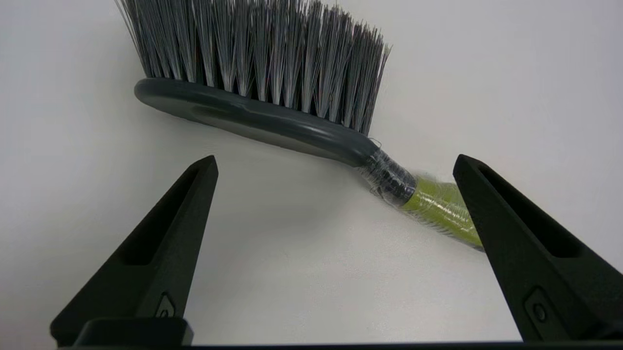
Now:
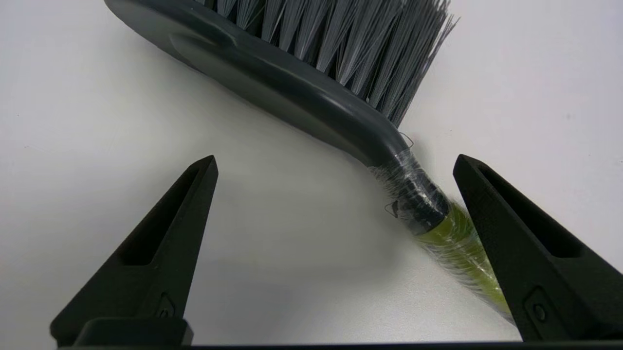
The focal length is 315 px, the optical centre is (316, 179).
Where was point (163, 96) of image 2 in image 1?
[184, 150]
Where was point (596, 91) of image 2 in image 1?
[504, 67]
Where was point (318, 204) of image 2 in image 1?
[323, 202]
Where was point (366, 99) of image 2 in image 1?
[341, 122]
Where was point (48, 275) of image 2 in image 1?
hidden
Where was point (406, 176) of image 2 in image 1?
[382, 168]
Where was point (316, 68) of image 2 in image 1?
[302, 111]
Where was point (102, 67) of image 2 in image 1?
[130, 140]
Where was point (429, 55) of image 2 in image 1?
[377, 77]
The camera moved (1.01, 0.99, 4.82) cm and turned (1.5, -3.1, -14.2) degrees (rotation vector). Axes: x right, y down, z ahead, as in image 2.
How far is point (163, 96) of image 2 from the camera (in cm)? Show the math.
Match in image 1: (184, 150)
Lens distortion: small
Without the rotation = (184, 150) rotated by (-1.5, 3.1, 14.2) degrees = (214, 130)
Disparity in x = 214 - 163 = 51 px
Pixels from centre = 214 - 316 = -102 px
Depth = (focal length * move right - pixels from centre * move ahead) / disparity = (315 * 1.01 - (-102) * 4.82) / 51 = (318.15 - (-491.64)) / 51 = 809.79 / 51 = 15.9 cm
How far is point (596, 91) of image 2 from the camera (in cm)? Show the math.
Match in image 1: (504, 67)
Lens distortion: small
Without the rotation = (504, 67) rotated by (-1.5, 3.1, 14.2) degrees = (548, 125)
Disparity in x = 548 - 596 = -48 px
Pixels from centre = 548 - 316 = 232 px
Depth = (focal length * move right - pixels from centre * move ahead) / disparity = (315 * 1.01 - 232 * 4.82) / (-48) = (318.15 - 1118.24) / (-48) = -800.09 / (-48) = 16.7 cm
